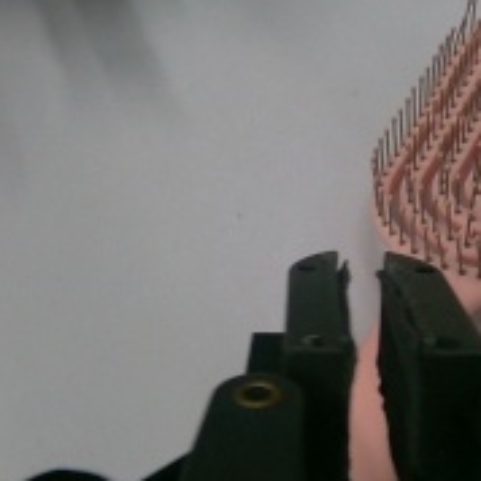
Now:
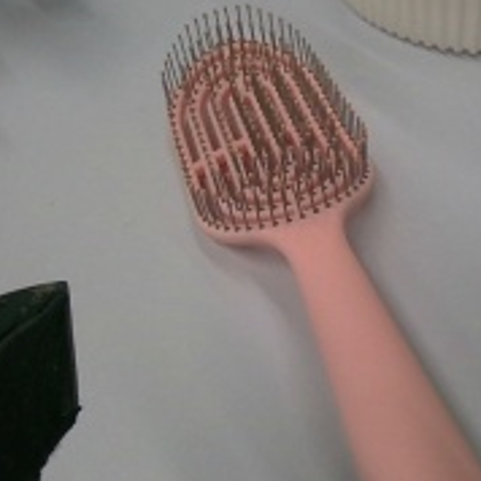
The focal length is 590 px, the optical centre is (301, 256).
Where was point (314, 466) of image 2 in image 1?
out of view
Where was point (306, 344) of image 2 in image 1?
out of view
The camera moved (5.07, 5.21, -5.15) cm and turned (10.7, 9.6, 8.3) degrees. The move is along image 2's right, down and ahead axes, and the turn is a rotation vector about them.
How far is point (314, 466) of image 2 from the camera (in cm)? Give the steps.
In image 1: out of view, so can't triangulate
Depth by eye ≈ 16.7 cm
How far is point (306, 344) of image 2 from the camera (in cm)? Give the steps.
In image 1: out of view, so can't triangulate
Depth by eye ≈ 19.2 cm
